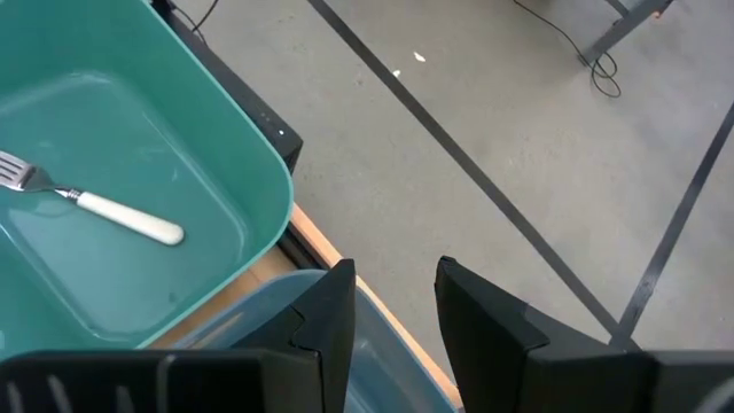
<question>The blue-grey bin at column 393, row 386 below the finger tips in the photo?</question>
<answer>yes</answer>
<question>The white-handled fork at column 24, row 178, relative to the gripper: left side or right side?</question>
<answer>left</answer>
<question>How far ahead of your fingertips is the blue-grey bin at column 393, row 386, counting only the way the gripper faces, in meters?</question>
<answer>0.118 m</answer>
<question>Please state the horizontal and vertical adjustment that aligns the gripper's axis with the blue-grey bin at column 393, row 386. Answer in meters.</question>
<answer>right: 0.012 m / down: 0.166 m</answer>
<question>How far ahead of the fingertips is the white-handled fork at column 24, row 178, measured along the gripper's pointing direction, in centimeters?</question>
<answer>19.4 cm</answer>
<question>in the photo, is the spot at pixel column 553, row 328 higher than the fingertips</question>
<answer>no</answer>
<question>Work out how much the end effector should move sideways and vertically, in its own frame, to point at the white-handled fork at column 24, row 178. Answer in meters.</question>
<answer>left: 0.287 m / down: 0.026 m</answer>
